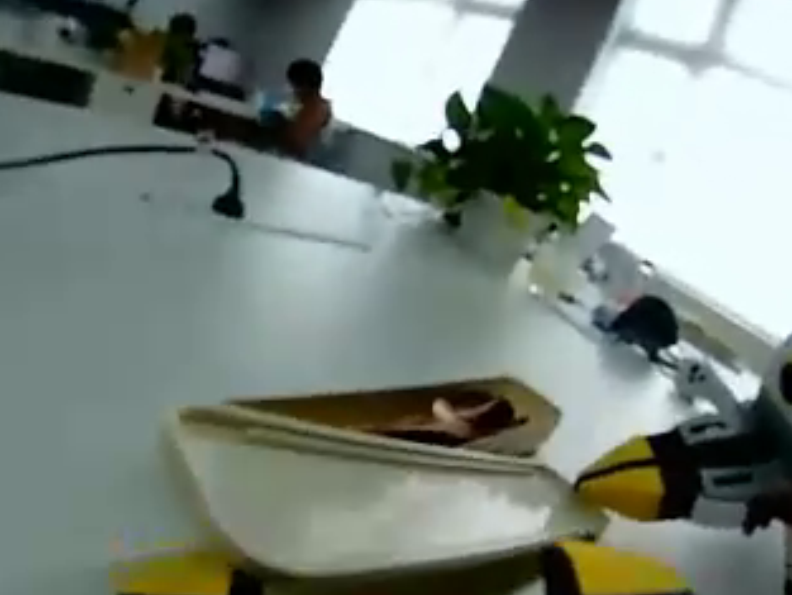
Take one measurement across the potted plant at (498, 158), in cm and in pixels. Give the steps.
Actual size ≈ 35.3 cm
Endpoints: (446, 116), (576, 222)
Size in pixels = √((576 - 446)² + (222 - 116)²) = 168 px
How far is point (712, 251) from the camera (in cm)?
208.6
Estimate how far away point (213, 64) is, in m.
2.892
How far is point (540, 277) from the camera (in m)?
0.973
